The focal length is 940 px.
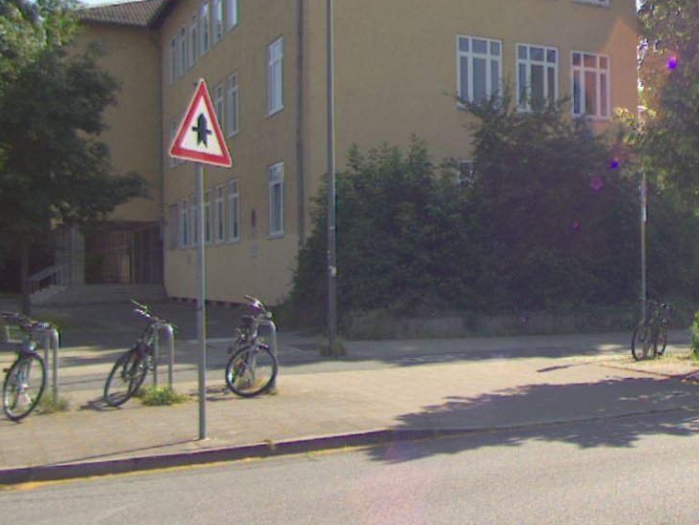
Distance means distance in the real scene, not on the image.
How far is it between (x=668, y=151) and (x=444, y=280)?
26.3 feet

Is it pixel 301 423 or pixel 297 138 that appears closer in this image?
pixel 301 423

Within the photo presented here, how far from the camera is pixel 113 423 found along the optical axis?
9.52 meters

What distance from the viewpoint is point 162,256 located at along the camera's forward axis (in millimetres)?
46586

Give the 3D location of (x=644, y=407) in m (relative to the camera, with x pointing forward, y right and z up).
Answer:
(9.69, 3.14, -1.50)

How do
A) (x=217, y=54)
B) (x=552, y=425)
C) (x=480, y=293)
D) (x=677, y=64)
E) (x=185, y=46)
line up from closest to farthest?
(x=552, y=425) < (x=677, y=64) < (x=480, y=293) < (x=217, y=54) < (x=185, y=46)

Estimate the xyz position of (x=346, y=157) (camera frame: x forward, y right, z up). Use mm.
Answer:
(26366, -5, 2775)

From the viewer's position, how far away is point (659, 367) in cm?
1275

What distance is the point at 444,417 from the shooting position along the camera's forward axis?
9.41 m

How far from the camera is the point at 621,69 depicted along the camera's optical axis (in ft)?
97.2

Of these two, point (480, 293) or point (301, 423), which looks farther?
point (480, 293)

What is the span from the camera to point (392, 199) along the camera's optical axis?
2102cm

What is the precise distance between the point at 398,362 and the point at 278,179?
15.1 meters

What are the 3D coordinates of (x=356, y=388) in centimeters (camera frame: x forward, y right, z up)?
(1143, 11, -144)

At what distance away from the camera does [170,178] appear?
4434 cm

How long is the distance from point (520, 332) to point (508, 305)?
1850mm

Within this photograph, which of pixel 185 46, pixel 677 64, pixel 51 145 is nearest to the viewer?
pixel 677 64

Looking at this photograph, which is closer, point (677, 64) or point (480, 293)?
point (677, 64)

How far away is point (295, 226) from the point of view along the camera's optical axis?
1047 inches

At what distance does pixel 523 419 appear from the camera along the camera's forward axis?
9.25m

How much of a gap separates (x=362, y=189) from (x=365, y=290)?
292cm

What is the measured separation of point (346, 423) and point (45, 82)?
16.4 m

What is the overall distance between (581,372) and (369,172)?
10.9 metres
